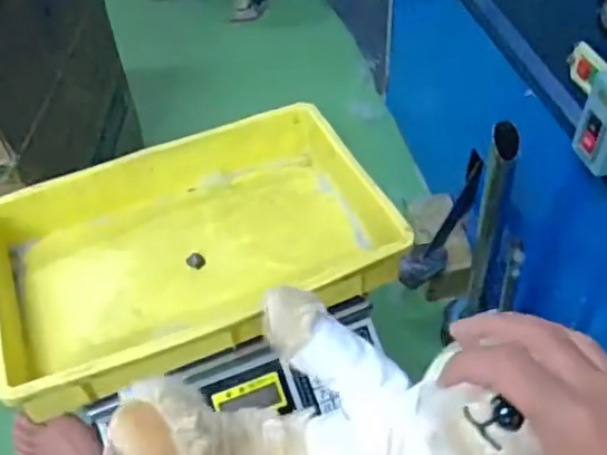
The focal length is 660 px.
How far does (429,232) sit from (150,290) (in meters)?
0.717

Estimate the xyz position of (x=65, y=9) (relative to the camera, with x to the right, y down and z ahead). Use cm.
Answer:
(-37.8, -34.6, 106.5)

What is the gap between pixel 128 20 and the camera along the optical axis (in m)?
2.098

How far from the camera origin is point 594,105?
2.262 ft

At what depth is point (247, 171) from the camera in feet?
2.438

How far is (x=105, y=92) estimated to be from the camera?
1.216m

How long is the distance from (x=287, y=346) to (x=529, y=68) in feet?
2.262

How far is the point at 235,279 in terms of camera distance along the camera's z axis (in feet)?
2.107

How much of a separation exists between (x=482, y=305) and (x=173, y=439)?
80.8 cm

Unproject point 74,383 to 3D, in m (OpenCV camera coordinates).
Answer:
(-0.175, 0.119, 0.511)

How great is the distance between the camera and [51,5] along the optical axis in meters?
1.019

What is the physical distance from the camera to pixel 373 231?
629 millimetres

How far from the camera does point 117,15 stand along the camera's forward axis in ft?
6.865

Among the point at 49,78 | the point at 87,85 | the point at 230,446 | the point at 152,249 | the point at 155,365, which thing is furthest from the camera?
the point at 87,85

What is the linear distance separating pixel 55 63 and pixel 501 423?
93.3 centimetres

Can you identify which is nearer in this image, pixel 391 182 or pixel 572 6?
pixel 572 6

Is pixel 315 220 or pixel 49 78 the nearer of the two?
pixel 315 220

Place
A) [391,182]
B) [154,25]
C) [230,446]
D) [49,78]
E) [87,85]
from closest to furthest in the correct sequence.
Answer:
[230,446] < [49,78] < [87,85] < [391,182] < [154,25]

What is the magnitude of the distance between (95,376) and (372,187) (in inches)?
11.44

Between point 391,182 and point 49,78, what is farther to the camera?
point 391,182

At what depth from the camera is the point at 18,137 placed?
3.073 ft

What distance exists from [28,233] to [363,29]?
171.8cm

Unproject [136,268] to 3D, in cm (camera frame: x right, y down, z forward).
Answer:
(-16.1, 3.9, 64.8)
